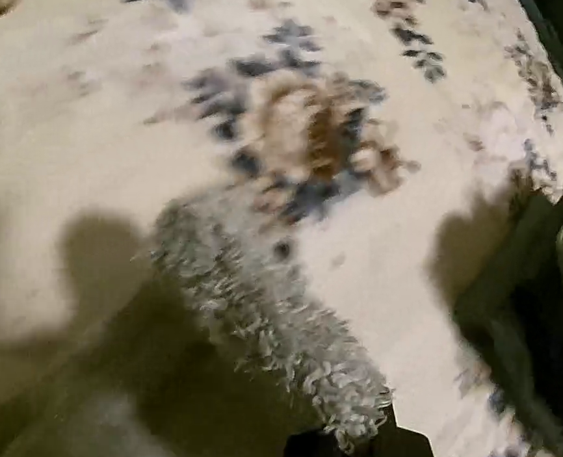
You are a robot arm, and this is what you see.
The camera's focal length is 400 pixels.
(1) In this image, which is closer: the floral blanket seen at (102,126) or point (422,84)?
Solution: floral blanket seen at (102,126)
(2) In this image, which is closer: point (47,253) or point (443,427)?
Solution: point (47,253)
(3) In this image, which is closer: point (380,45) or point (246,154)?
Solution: point (246,154)
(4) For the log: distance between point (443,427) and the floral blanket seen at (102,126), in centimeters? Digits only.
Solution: 38.3
